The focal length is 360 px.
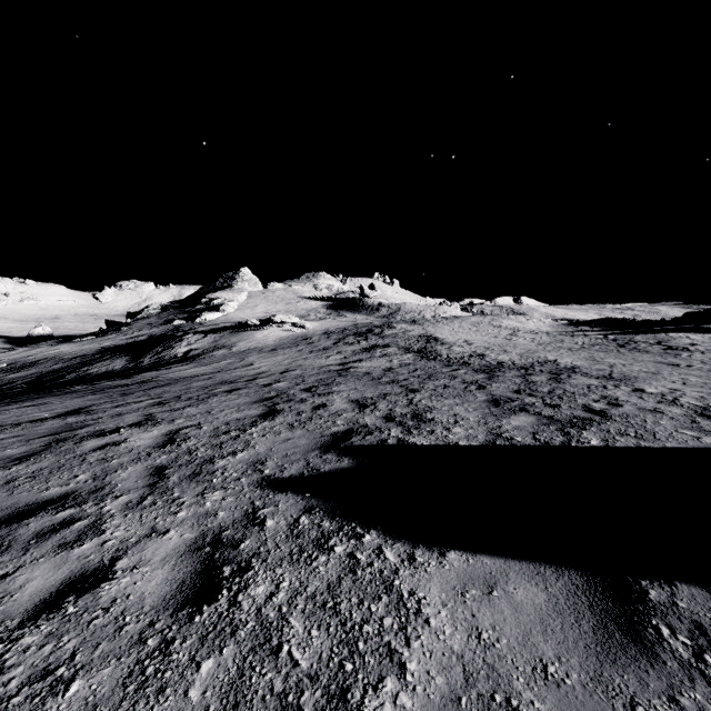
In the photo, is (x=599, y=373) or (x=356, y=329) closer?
(x=599, y=373)

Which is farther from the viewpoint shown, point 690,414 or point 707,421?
point 690,414

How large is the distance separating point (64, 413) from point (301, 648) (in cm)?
1006

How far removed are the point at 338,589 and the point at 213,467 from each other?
312 centimetres

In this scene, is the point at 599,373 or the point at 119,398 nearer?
the point at 119,398

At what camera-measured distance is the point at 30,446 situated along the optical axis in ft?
21.2

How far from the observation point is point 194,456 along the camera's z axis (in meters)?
5.62

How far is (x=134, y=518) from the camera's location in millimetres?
3850

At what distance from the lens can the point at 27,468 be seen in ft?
17.7

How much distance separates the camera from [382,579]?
2.77m

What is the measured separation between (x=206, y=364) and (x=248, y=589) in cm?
2109

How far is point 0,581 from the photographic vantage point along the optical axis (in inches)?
116

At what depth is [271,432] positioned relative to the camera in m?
6.65

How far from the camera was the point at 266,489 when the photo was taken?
14.4 ft

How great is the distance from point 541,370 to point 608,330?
997 inches

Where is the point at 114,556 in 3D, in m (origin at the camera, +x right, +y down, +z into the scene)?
(-2.18, 1.82, 3.22)

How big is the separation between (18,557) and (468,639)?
12.9 ft

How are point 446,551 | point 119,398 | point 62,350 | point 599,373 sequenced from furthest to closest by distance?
point 62,350 > point 599,373 > point 119,398 > point 446,551

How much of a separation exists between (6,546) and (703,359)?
76.7ft

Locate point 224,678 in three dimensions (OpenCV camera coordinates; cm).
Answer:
(-75, 187, 205)

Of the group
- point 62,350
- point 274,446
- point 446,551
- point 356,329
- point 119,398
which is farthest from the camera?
point 62,350

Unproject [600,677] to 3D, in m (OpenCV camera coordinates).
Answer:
(1.35, 1.77, 1.96)

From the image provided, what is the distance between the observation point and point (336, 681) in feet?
6.57
